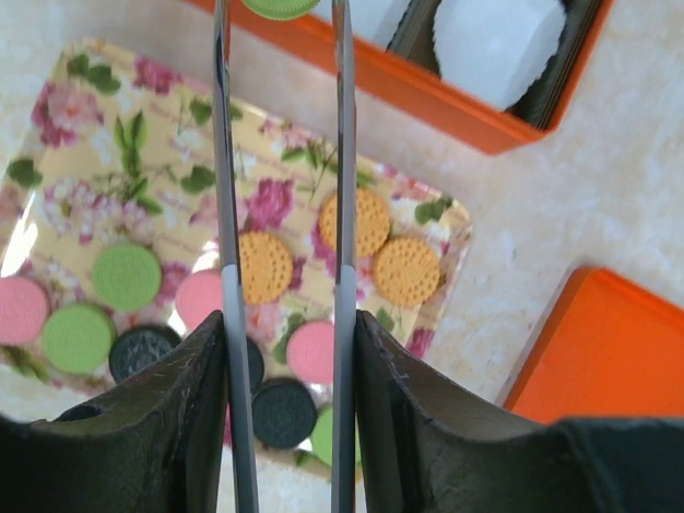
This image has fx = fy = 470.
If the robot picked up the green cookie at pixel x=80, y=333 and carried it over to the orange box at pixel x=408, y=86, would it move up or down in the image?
Up

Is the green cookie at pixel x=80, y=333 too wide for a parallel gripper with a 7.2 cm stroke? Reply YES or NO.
NO

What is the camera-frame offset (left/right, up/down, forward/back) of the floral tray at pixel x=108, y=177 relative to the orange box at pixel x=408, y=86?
Left by 19.4 cm; down by 5.5 cm; forward by 1.1 cm

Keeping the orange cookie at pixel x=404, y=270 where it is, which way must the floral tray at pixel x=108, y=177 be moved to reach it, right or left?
Right

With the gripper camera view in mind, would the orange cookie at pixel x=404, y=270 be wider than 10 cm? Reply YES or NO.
NO

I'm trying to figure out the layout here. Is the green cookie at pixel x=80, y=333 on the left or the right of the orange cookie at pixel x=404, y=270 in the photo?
Left

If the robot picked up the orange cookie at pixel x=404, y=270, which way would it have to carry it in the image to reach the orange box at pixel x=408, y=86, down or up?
Up

